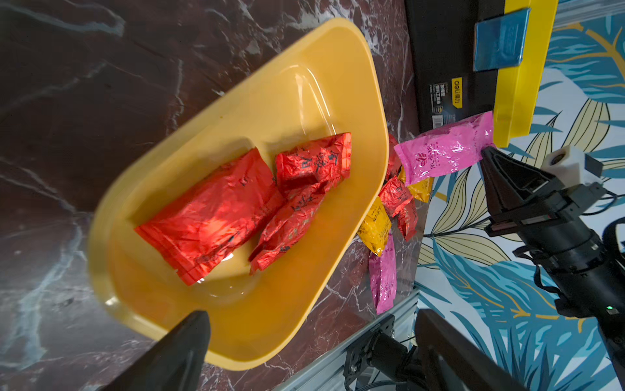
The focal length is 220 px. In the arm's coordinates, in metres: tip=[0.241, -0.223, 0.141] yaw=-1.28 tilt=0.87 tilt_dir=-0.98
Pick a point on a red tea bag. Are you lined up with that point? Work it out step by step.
Red tea bag: pixel (222, 210)
Spot straight below the gripper: (210, 247)
Gap right in the picture ~ 0.010 m
Gap up in the picture ~ 0.024 m
Picture right, in the arm's axes = (cos(yaw), sin(yaw)) = (cos(-1.28), sin(-1.28)) = (0.287, -0.958)
Picture up, in the arm's axes = (-sin(yaw), cos(yaw)) = (0.958, 0.287)
Move = gap right * picture right + gap up * picture up = 0.010 * (0.287, -0.958) + 0.024 * (0.958, 0.287) = (0.026, -0.003) m
Goal = tip + move = (0.241, -0.223) + (0.026, -0.003) = (0.267, -0.226) m
Distance to move = sqrt(0.026**2 + (-0.003)**2) = 0.026 m
Lined up (within 0.02 m)? 0.026 >= 0.02, so no
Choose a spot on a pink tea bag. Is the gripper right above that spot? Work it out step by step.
Pink tea bag: pixel (446, 150)
Spot straight below the gripper: (210, 247)
Gap right in the picture ~ 0.260 m
Gap up in the picture ~ 0.057 m
Picture right, in the arm's axes = (cos(yaw), sin(yaw)) = (cos(-1.28), sin(-1.28)) = (0.287, -0.958)
Picture up, in the arm's axes = (-sin(yaw), cos(yaw)) = (0.958, 0.287)
Move = gap right * picture right + gap up * picture up = 0.260 * (0.287, -0.958) + 0.057 * (0.958, 0.287) = (0.129, -0.233) m
Goal = tip + move = (0.241, -0.223) + (0.129, -0.233) = (0.370, -0.456) m
Distance to move = sqrt(0.129**2 + (-0.233)**2) = 0.266 m
Lined up (within 0.02 m)? 0.266 >= 0.02, so no
